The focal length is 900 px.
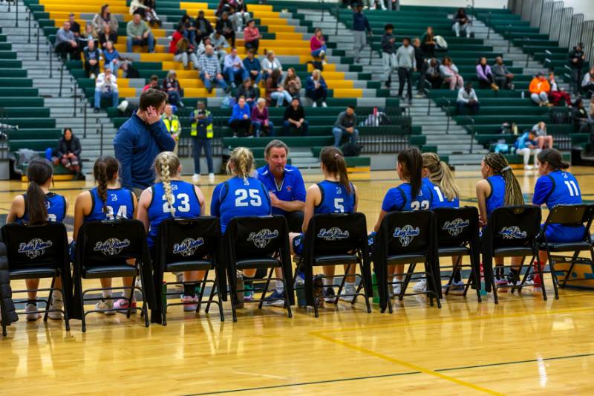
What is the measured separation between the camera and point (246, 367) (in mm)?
5457

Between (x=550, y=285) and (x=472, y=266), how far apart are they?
125 cm

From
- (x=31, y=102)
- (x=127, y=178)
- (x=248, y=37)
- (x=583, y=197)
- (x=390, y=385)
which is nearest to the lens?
(x=390, y=385)

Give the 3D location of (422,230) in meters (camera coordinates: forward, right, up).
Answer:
(7.23, 1.01, -0.26)

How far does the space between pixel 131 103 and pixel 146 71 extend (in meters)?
2.12

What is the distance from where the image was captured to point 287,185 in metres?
8.05

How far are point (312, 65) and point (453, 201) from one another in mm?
19756

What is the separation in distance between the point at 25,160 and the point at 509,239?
14.3m

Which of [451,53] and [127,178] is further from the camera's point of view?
[451,53]

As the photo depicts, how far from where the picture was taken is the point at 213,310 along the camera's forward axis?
23.6 ft

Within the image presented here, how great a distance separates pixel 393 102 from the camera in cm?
2692

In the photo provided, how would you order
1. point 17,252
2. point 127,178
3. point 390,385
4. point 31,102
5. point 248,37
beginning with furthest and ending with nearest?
point 248,37, point 31,102, point 127,178, point 17,252, point 390,385

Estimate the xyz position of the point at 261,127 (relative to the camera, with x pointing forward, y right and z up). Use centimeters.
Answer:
(2314, -91, 182)

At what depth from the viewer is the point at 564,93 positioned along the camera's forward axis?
93.7 ft

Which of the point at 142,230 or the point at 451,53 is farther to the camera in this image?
the point at 451,53

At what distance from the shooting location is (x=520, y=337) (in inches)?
246

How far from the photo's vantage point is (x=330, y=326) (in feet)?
21.8

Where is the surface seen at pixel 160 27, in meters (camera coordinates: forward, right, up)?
(26.73, -4.09, 5.10)

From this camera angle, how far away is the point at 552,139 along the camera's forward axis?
981 inches

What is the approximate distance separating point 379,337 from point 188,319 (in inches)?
60.6

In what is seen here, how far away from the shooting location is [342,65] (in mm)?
28156

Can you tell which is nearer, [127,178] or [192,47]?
[127,178]

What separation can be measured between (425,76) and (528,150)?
4.87 metres
